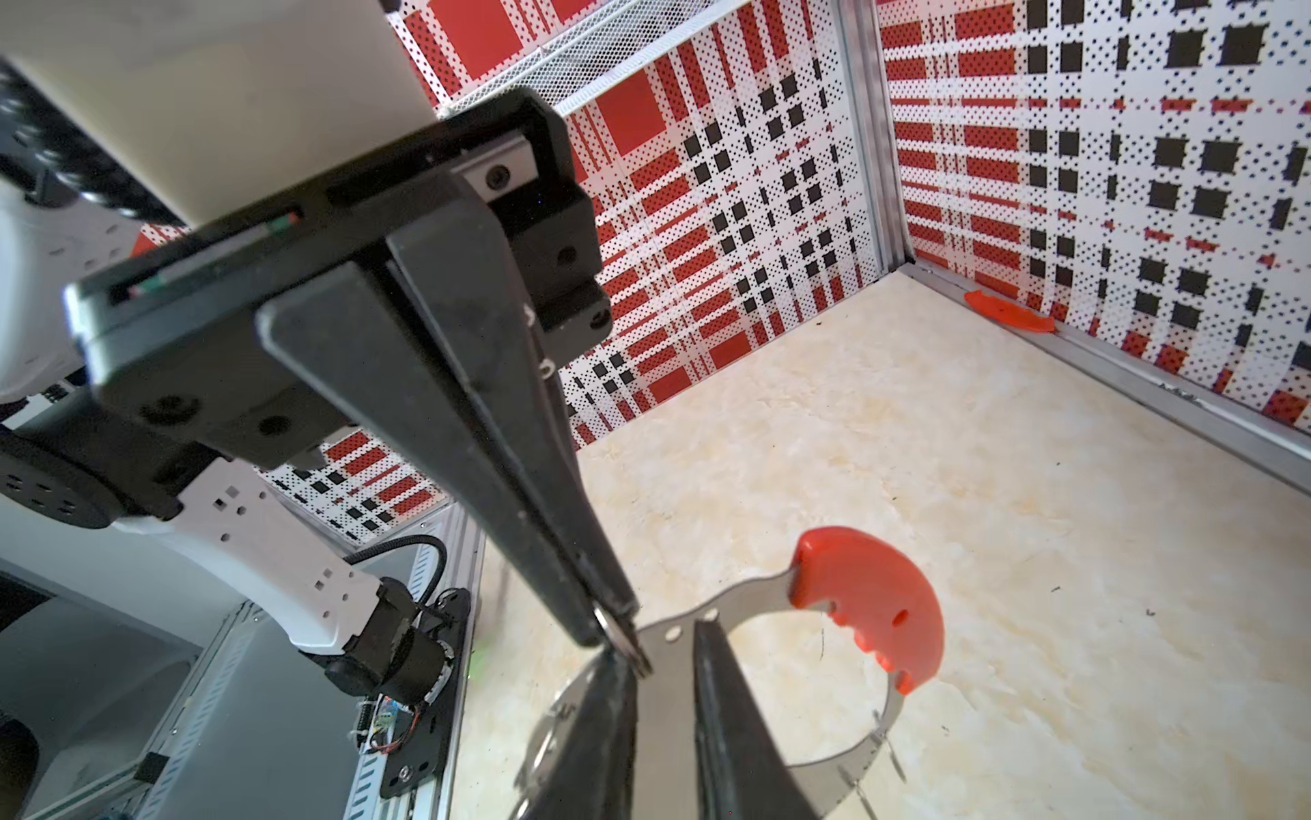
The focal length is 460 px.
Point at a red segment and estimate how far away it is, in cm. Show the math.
Position in the image: (630, 109)
Edge pixels: (606, 124), (655, 102)
Size in the image = √((655 − 606)² + (124 − 102)²) = 54 px
Physical size ≈ 6.6 cm
Depth = focal length × physical size / size in the image = 460 × 6.6 / 54 = 56.2 cm
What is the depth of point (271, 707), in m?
0.632
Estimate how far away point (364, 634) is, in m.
0.432
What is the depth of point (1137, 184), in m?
0.384
